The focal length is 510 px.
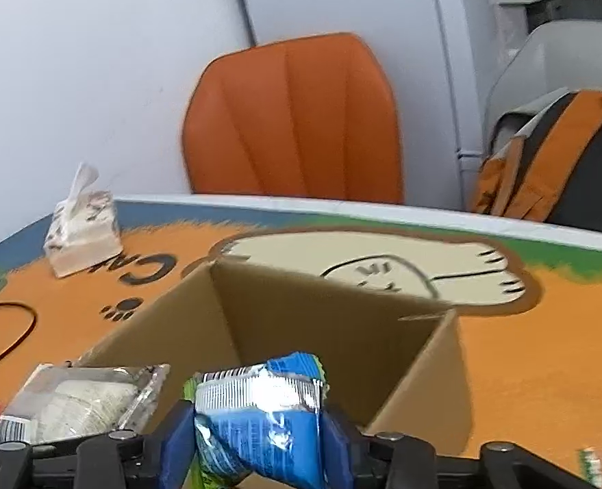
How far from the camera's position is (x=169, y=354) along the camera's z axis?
0.273 m

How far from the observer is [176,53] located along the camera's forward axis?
42.08 inches

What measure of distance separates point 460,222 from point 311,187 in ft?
2.205

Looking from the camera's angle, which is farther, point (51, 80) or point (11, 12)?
point (51, 80)

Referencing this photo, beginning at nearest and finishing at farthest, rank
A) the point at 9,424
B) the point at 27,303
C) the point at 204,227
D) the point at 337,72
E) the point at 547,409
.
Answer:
the point at 9,424
the point at 547,409
the point at 27,303
the point at 204,227
the point at 337,72

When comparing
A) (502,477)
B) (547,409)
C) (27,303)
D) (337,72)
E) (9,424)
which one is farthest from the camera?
(337,72)

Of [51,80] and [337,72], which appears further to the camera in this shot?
[337,72]

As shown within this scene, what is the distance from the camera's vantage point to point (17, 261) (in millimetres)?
669

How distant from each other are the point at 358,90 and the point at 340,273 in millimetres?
674

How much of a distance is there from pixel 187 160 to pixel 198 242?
23.06 inches

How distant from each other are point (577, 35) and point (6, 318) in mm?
980

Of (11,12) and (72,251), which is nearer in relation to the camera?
(72,251)

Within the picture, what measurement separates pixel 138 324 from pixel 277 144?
36.07 inches

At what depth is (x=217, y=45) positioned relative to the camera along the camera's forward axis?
3.809 ft

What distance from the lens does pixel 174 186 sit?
1.110m

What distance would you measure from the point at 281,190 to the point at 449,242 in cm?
71.7

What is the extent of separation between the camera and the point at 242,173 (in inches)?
44.69

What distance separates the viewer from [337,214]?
22.48 inches

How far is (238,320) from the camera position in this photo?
30.0cm

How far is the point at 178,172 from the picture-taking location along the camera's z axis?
111.6cm

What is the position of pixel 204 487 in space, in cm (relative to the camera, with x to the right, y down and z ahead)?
(-2.6, 6.7, 12.8)

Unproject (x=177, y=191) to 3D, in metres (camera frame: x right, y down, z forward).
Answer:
(-0.273, -0.121, 1.120)

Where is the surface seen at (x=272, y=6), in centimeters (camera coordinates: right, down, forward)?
(-5.7, -57.5, 114.0)
